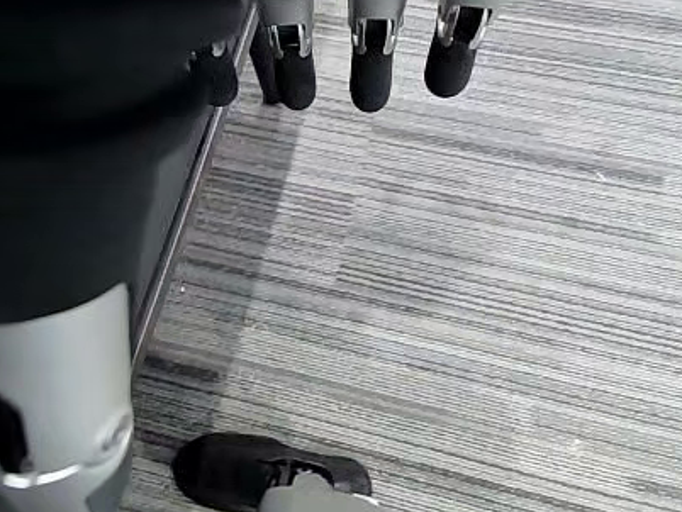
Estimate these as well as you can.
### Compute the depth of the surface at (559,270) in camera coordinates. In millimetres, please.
589

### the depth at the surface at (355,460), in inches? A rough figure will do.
21

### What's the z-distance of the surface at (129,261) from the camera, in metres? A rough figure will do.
0.08

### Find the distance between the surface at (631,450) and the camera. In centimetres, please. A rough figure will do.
55

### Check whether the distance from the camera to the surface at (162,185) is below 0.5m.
yes

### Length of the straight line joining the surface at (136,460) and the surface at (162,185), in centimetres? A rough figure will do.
36

